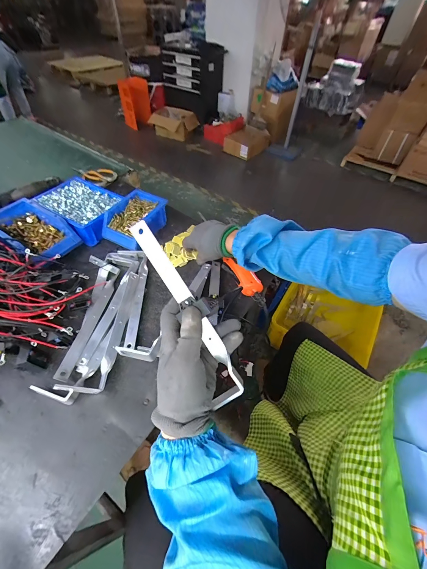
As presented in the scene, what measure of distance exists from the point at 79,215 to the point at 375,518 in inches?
28.10

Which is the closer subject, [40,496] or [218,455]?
[218,455]

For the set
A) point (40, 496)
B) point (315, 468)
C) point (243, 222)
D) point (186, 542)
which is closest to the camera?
point (186, 542)

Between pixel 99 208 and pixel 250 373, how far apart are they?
62.0 cm

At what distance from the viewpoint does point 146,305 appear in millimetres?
497

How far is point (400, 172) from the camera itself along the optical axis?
216.7 centimetres

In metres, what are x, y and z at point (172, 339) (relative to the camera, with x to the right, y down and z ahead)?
(-0.049, 0.065, 0.282)

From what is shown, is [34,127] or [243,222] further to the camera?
[243,222]

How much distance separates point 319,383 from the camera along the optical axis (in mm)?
594

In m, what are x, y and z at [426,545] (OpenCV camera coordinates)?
(0.140, 0.172, 0.157)

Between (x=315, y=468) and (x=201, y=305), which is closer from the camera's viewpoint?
(x=201, y=305)

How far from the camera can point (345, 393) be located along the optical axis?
0.538 meters

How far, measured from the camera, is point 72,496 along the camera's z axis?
1.032 feet

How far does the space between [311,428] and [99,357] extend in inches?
17.26

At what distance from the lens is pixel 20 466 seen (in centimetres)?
33.2

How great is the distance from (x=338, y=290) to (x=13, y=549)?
54.4cm

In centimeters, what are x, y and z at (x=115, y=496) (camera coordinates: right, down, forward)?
(-26.8, 58.4, 65.5)

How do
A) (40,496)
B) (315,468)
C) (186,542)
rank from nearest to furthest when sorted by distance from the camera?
1. (186,542)
2. (40,496)
3. (315,468)

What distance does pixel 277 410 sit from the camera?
1.977 feet

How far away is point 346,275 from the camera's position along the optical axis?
0.341 metres

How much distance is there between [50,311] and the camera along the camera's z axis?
1.471ft

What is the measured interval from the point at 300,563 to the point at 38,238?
74.7cm

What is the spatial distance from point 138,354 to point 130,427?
4.23 inches
